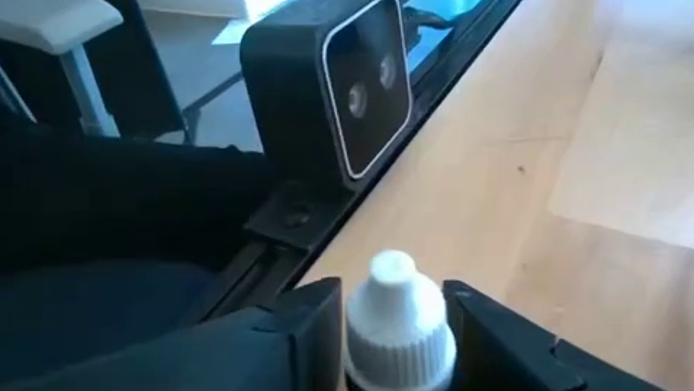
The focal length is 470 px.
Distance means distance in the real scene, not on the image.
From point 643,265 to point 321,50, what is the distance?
0.316 ft

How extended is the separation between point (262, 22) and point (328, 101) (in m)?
0.03

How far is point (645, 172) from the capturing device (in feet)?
0.47

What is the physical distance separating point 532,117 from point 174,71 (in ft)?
8.06

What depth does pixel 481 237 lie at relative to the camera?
0.429ft

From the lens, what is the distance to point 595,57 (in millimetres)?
204

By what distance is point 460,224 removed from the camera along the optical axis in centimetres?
13.5

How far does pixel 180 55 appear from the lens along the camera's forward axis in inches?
99.85

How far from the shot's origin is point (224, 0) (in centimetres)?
281.7

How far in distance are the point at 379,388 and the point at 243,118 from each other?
1.96 m

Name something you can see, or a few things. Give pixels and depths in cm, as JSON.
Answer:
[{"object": "white-capped bottle", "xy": [391, 340], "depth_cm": 6.3}]

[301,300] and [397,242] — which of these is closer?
[301,300]

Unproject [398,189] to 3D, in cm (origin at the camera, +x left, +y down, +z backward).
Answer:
(-1.6, -0.2, -15.0)

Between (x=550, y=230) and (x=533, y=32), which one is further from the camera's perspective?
(x=533, y=32)

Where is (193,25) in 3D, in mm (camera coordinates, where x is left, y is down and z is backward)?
(905, -1003, -2858)

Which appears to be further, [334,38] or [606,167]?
[606,167]

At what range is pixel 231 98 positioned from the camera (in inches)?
82.40

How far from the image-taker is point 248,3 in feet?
9.08
